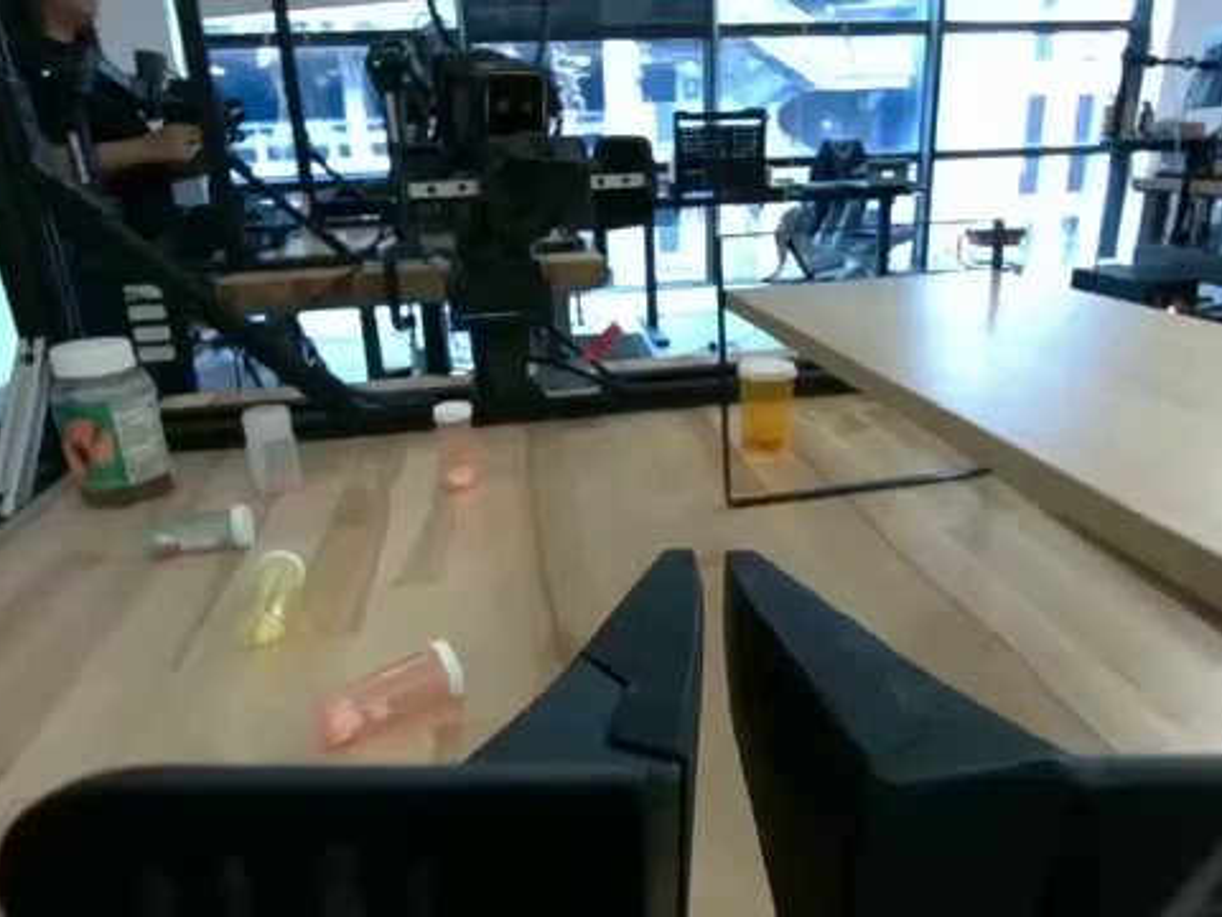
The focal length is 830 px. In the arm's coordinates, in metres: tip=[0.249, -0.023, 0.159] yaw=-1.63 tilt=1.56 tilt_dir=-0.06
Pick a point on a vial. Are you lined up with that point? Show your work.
Vial: at (416, 683)
Spot straight below the gripper: below the image
Offset right in the image ≈ -0.118 m
Offset up in the image ≈ 0.209 m
Image right, in the arm's axes = (cos(yaw), sin(yaw)) = (cos(-1.63), sin(-1.63)) = (-0.059, -0.998)
Image up, in the arm's axes = (-sin(yaw), cos(yaw)) = (0.998, -0.059)
Move = offset right · image right + offset up · image up = -0.118 · (-0.059, -0.998) + 0.209 · (0.998, -0.059) = (0.216, 0.105) m
Goal = tip + move = (0.249, -0.023) + (0.216, 0.105) = (0.465, 0.082) m
Distance to move = √(0.216² + 0.105²) = 0.240 m
Lined up (within 0.02 m)? 0.240 ≥ 0.02, so no
